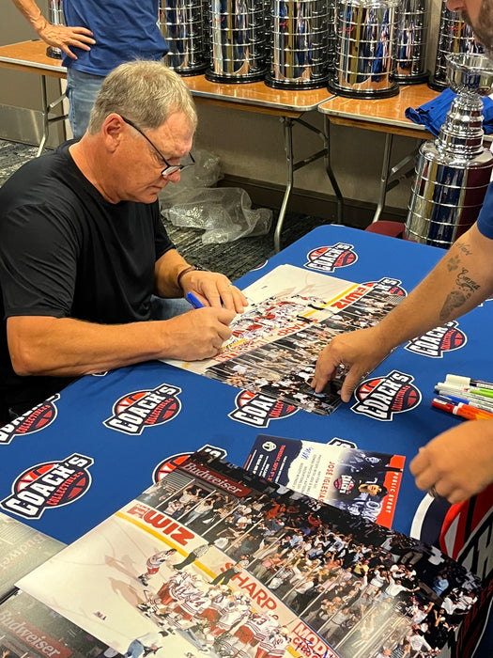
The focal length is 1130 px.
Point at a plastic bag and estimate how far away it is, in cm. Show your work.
Location: (212, 205)
Edges: (169, 184), (267, 232)
Size in the image = √((267 − 169)² + (232 − 184)²) = 109 px
Real size ≈ 45.2 cm
Distance = focal length × real size / size in the image = 1130 × 45.2 / 109 = 468.6 cm
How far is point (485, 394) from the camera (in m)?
2.192
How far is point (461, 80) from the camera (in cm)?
300.8
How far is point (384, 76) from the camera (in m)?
3.834
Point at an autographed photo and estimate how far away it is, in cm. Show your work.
Location: (292, 335)
Edges: (219, 380), (369, 286)
Size in the image = √((369 − 219)² + (380 − 286)²) = 177 px
Real size ≈ 37.7 cm
Distance = focal length × real size / size in the image = 1130 × 37.7 / 177 = 240.7 cm
